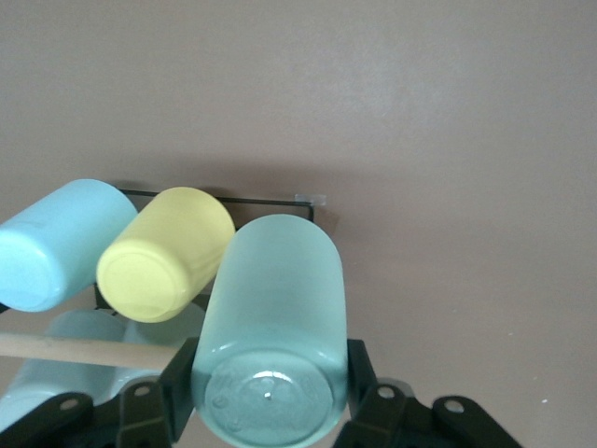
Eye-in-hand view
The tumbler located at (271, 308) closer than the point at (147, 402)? Nope
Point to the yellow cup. (163, 252)
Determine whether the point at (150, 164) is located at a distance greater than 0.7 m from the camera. Nope
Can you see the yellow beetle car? Nope
